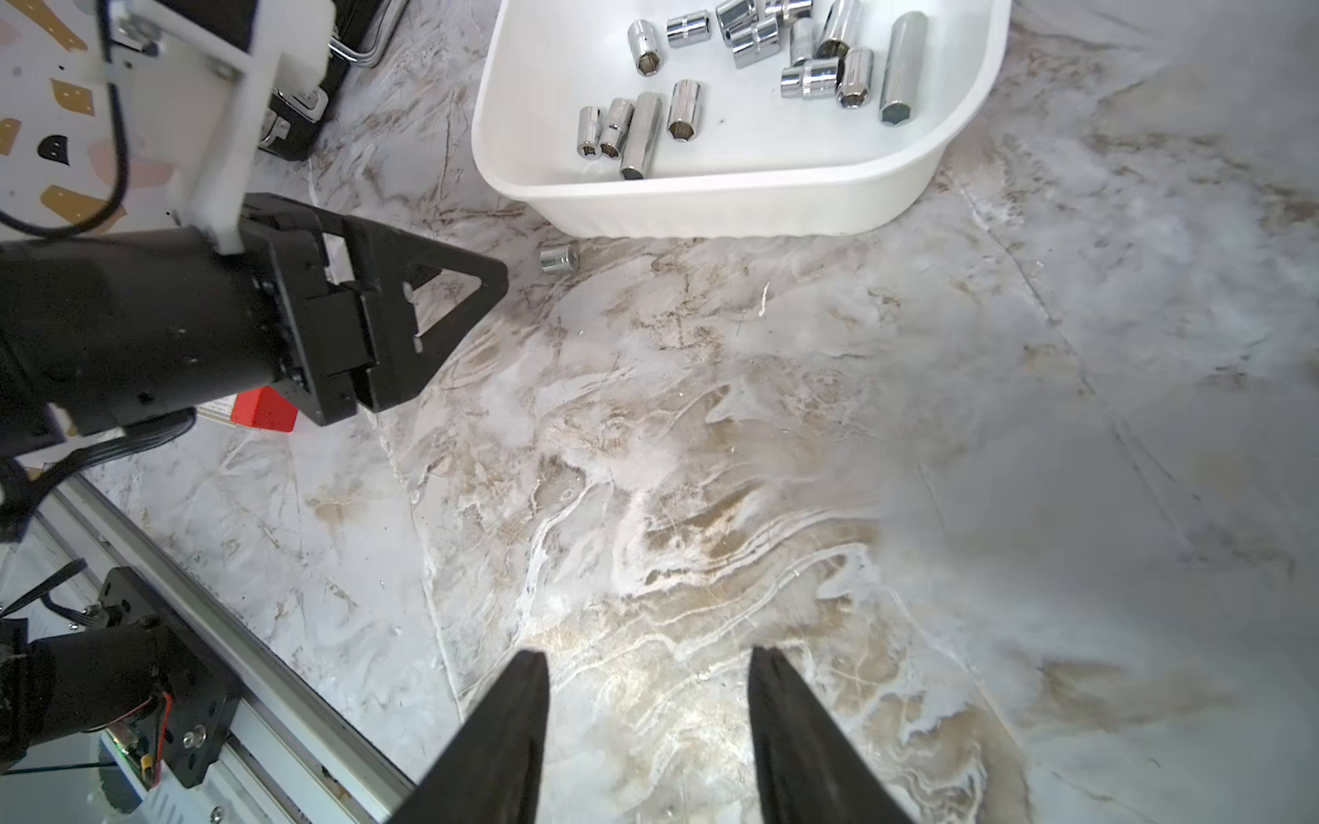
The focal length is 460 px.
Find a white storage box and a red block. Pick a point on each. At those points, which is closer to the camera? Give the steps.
White storage box: at (715, 208), depth: about 21.7 cm
Red block: at (266, 412), depth: about 35.1 cm
Depths: 21.7 < 35.1
Answer: white storage box
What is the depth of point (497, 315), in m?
0.31
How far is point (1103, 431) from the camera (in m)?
0.19
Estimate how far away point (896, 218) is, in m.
0.23
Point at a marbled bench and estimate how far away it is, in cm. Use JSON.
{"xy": [715, 443], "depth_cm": 24.4}
